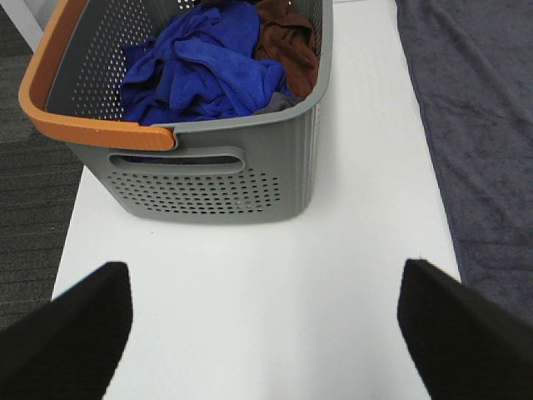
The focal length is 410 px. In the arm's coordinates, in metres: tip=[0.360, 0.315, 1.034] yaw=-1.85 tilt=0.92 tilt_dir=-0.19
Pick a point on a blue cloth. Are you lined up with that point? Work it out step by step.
Blue cloth: pixel (201, 62)
Going straight down, the gripper lands at: (293, 391)
Error right in the image ~ -0.093 m
Error up in the image ~ 0.335 m
Image right, in the arm's axes = (cos(yaw), sin(yaw)) = (cos(-1.85), sin(-1.85)) = (-0.276, -0.961)
Image up, in the arm's axes = (-sin(yaw), cos(yaw)) = (0.961, -0.276)
Move = error right * image right + error up * image up = -0.093 * (-0.276, -0.961) + 0.335 * (0.961, -0.276) = (0.348, -0.003) m
New position = tip + move = (0.360, 0.315) + (0.348, -0.003) = (0.708, 0.312) m
Length of the move = sqrt(0.348**2 + (-0.003)**2) = 0.348 m
Lined up (within 0.02 m)? 0.348 >= 0.02, so no
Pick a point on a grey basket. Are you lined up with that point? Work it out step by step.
Grey basket: pixel (217, 178)
Going straight down, the gripper lands at: (293, 391)
Error right in the image ~ -0.062 m
Error up in the image ~ 0.168 m
Image right, in the arm's axes = (cos(yaw), sin(yaw)) = (cos(-1.85), sin(-1.85)) = (-0.276, -0.961)
Image up, in the arm's axes = (-sin(yaw), cos(yaw)) = (0.961, -0.276)
Move = error right * image right + error up * image up = -0.062 * (-0.276, -0.961) + 0.168 * (0.961, -0.276) = (0.179, 0.013) m
New position = tip + move = (0.360, 0.315) + (0.179, 0.013) = (0.539, 0.328) m
Length of the move = sqrt(0.179**2 + 0.013**2) = 0.179 m
Lined up (within 0.02 m)? 0.179 >= 0.02, so no
